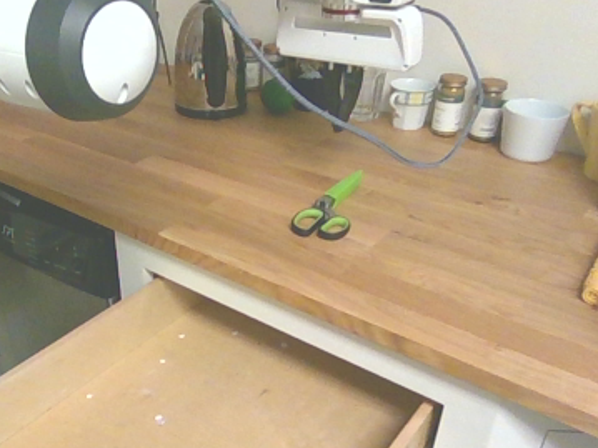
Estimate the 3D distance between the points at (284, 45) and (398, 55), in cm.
16.8
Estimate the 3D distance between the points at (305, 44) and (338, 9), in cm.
7.4
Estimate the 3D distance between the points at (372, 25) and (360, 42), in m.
0.03
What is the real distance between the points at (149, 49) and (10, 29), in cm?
9.3
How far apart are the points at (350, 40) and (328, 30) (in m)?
0.03
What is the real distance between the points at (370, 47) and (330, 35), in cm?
5.8
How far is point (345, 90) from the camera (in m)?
0.87
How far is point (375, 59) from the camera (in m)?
0.82
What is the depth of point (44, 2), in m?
0.42
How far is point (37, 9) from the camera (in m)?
0.42
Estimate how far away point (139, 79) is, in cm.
45.5
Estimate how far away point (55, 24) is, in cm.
41.2
